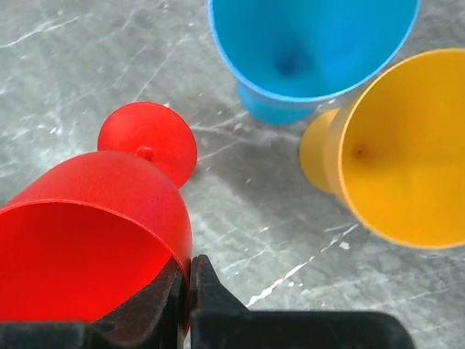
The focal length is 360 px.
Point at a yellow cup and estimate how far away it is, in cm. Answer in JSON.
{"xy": [402, 154], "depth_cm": 23.4}
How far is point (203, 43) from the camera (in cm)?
30.8
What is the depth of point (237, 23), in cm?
18.0
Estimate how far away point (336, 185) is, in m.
0.170
